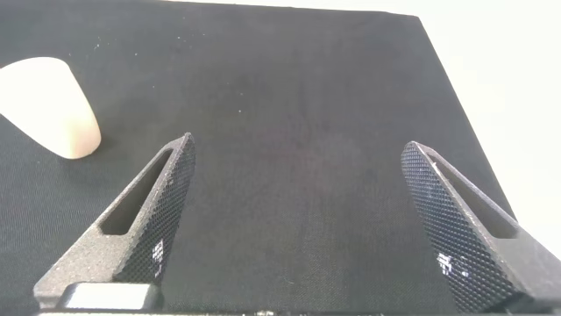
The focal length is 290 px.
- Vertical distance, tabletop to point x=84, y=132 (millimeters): 36
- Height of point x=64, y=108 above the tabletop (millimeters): 78
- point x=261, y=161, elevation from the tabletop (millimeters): 0
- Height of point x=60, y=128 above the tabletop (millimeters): 58
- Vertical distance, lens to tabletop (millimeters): 294
